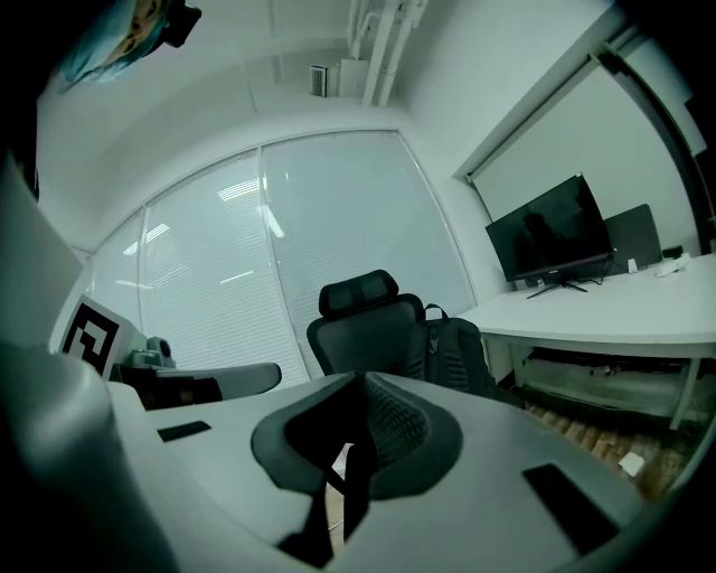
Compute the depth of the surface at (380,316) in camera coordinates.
75.9 centimeters.
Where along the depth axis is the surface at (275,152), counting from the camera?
100.5 centimeters.
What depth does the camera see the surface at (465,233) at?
112.2 centimeters.
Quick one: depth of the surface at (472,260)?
109.9 centimeters.
